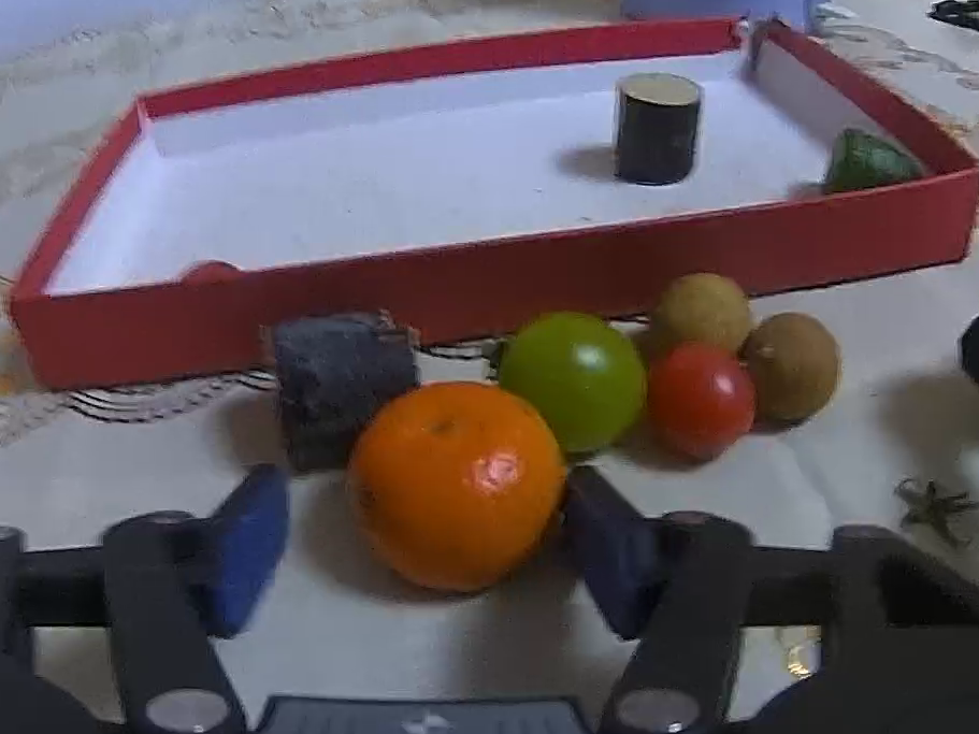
To push the red tomato at pixel column 701, row 389 out of the shot without it ever being centred, should the camera turn right or left?
left
Shove the red tomato at pixel column 701, row 389 toward the orange at pixel column 456, row 472: does it go left or right in this picture?
left
